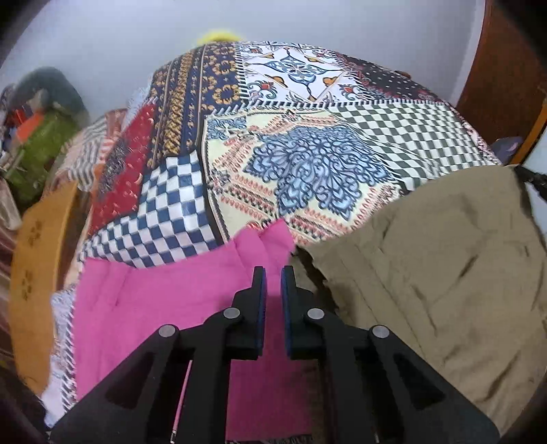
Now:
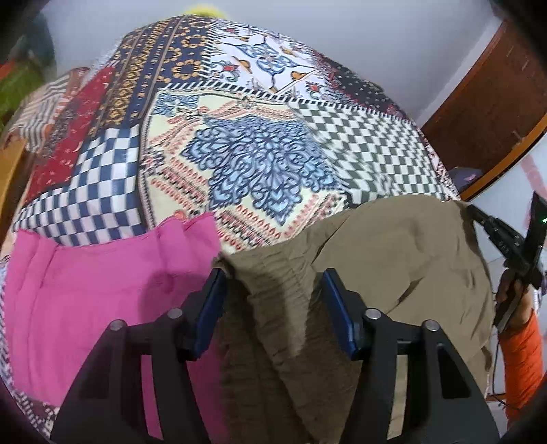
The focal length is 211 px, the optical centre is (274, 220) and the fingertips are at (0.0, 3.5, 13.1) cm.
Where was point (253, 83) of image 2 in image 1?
[291, 96]
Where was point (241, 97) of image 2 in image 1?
[284, 111]
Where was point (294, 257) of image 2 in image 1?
[363, 244]
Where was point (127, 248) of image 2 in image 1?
[204, 262]
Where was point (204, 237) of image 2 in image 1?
[279, 241]
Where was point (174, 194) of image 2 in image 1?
[243, 207]
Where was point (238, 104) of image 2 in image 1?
[283, 118]
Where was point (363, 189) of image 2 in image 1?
[414, 176]
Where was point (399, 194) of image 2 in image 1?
[447, 174]
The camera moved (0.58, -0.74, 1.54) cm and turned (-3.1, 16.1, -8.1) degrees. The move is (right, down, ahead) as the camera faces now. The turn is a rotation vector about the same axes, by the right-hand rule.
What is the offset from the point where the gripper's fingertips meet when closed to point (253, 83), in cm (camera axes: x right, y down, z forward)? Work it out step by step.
Same point in image 1: (291, 96)
Lens distortion: too large to triangulate
Depth ≈ 24.0 cm
Right of the camera ≈ -2.8 cm
Down from the camera ≈ -18.4 cm
From the fingertips = (right, down, depth) - fingertips = (-2.8, -18.4, 24.0) - (0.0, 3.5, 13.1) = (-2.8, -21.9, 10.9) cm
Between the fingers? no
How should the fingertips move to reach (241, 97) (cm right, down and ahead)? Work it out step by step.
Same point in image 1: (284, 111)
Lens distortion: too large to triangulate
Depth ≈ 22.5 cm
Right of the camera ≈ -4.1 cm
Down from the camera ≈ -15.0 cm
From the fingertips = (right, down, depth) - fingertips = (-4.1, -15.0, 22.5) - (0.0, 3.5, 13.1) = (-4.1, -18.5, 9.4) cm
Between the fingers? no
